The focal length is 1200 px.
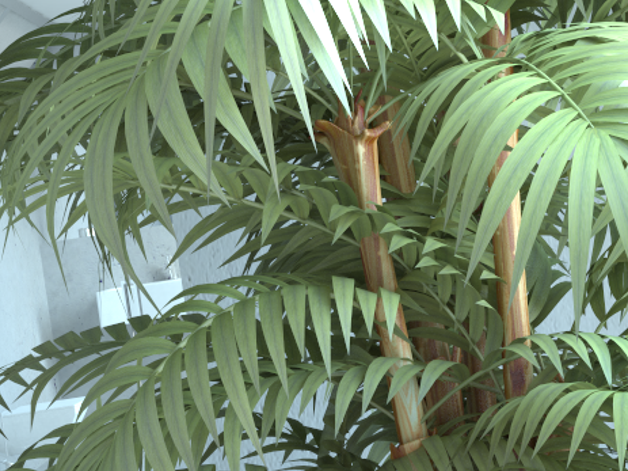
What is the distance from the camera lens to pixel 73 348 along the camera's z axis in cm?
105

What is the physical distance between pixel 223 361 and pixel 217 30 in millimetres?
328

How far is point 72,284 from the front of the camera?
208 cm

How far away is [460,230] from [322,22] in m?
0.11

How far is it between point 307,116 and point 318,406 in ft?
5.15

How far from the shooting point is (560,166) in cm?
51

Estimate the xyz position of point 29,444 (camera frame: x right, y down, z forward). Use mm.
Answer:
(-484, 355, 2083)

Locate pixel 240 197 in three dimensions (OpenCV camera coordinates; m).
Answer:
(-0.05, -0.03, 0.88)

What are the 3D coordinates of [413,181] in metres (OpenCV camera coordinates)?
(0.08, -0.04, 0.99)

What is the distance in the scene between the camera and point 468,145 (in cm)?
57

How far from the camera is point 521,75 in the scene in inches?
24.7

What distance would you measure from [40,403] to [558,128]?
1.68 metres

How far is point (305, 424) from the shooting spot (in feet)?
6.72

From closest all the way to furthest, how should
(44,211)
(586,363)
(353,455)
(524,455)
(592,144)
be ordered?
(592,144)
(586,363)
(524,455)
(353,455)
(44,211)

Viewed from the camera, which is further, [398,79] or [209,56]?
[398,79]

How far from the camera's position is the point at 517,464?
0.86 meters

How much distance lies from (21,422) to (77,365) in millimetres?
137

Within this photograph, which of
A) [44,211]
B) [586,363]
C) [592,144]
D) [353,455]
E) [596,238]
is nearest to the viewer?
[592,144]

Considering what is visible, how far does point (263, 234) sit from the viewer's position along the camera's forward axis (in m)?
0.80

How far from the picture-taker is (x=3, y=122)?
95 cm

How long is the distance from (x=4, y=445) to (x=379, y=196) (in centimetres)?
136

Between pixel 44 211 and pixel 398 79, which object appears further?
pixel 44 211
